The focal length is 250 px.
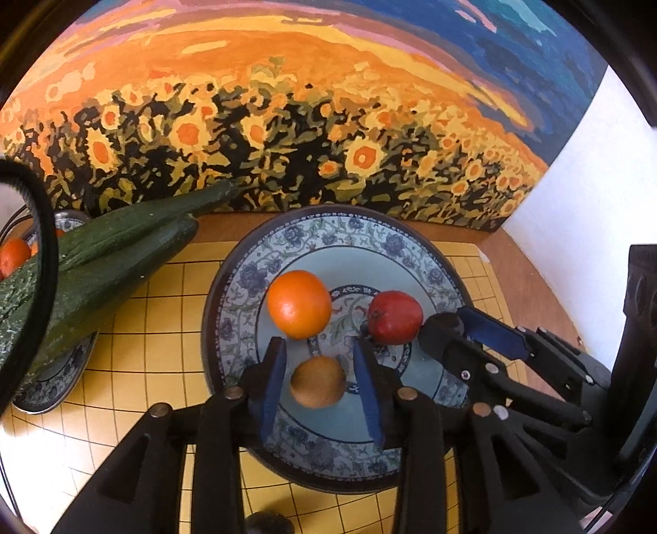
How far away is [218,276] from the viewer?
123mm

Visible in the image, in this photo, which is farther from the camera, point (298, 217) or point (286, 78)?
point (298, 217)

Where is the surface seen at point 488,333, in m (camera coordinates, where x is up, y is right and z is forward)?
(-0.034, 0.109, 0.132)

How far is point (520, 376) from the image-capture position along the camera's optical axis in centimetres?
16.7

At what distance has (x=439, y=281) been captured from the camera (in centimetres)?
17.0

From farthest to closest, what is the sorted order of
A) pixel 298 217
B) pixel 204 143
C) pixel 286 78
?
pixel 298 217 > pixel 204 143 > pixel 286 78

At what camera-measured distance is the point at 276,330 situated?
0.133 metres

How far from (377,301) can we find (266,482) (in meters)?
0.118

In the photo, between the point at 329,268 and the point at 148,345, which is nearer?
the point at 148,345

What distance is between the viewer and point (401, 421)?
66 millimetres

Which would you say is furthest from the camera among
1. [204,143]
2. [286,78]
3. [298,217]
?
[298,217]

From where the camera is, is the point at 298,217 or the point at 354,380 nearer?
the point at 354,380

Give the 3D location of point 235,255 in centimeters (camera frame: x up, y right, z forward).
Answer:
(1.3, -4.5, 13.1)

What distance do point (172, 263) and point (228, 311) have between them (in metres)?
0.055

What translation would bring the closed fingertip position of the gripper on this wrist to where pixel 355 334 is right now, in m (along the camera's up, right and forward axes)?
(0.003, 0.023, 0.014)

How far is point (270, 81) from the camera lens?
97 millimetres

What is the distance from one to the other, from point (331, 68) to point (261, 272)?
121 millimetres

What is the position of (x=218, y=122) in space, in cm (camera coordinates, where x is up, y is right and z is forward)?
(8.6, -5.4, 11.1)

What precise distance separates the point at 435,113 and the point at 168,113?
6.30 inches

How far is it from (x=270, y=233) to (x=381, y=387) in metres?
0.106

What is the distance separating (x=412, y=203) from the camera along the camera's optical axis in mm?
197

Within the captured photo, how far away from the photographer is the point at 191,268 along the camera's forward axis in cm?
14.2

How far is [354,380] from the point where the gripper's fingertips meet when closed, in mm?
30

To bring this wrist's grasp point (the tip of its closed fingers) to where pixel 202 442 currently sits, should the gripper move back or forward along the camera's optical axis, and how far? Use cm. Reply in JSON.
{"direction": "back", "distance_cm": 7.9}

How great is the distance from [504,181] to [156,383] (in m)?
0.319

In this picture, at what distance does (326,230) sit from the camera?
6.54 inches

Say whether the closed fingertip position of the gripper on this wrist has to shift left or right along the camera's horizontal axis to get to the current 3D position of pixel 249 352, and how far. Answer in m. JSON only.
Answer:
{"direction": "left", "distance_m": 0.035}
